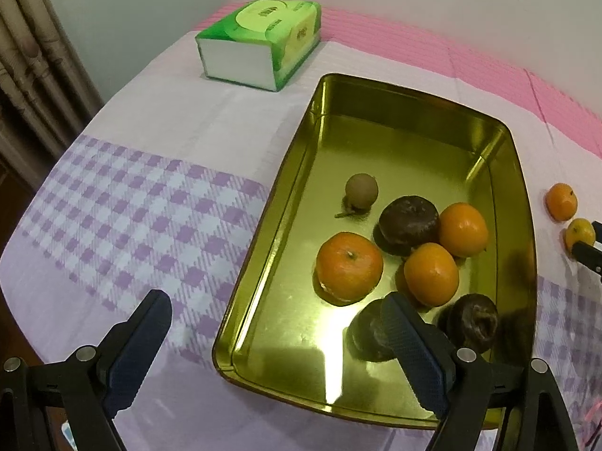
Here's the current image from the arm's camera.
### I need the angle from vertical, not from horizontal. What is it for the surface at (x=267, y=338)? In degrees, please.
89°

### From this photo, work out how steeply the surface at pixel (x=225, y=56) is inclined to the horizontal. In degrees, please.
88°

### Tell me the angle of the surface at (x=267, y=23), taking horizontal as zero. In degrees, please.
4°

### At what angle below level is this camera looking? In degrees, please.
63°

